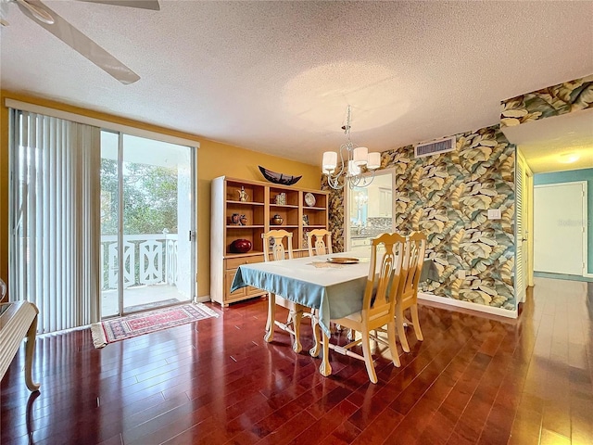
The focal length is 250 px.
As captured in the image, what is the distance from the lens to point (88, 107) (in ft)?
9.08

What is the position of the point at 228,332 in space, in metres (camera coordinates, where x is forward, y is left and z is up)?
(2.72, 0.73, -1.18)

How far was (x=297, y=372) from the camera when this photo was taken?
197cm

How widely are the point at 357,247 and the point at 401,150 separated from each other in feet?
6.68

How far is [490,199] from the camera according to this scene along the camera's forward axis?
11.0 feet

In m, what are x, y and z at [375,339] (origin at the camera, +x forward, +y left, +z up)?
(2.44, -0.76, -1.13)

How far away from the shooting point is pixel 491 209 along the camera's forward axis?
3.32 metres

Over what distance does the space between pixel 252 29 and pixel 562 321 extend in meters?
4.37

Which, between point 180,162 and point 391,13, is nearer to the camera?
point 391,13

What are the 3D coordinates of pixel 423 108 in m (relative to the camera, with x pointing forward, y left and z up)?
(2.75, -1.38, 1.23)

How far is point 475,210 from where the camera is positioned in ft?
11.4

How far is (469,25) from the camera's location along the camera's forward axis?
1562mm

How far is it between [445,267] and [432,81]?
8.66ft

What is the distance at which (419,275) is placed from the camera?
8.21ft

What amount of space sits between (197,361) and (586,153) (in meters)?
5.29

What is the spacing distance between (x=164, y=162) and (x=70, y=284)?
73.5 inches

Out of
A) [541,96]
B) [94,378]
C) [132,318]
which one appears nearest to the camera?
[94,378]

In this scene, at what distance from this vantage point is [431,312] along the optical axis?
131 inches

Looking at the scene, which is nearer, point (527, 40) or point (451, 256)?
point (527, 40)

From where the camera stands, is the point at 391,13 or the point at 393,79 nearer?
the point at 391,13

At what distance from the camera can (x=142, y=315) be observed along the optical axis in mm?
3178

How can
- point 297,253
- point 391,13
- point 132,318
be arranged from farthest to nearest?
point 297,253, point 132,318, point 391,13

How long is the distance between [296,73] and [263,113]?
34.9 inches
